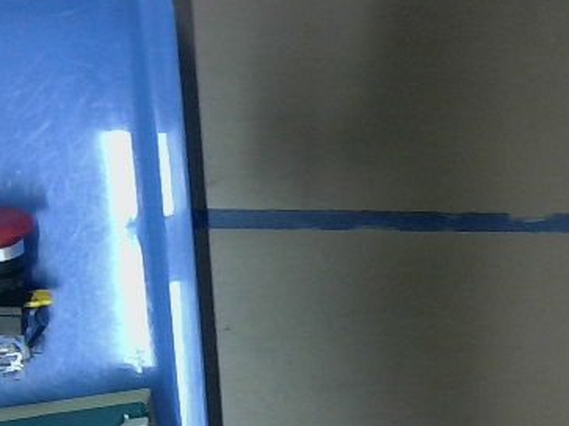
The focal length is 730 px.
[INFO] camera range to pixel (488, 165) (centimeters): 37.9
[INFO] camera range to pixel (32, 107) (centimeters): 35.9
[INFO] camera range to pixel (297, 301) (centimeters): 39.7
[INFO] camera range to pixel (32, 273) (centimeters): 37.5
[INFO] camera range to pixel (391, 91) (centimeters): 36.9
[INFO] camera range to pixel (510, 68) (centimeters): 36.8
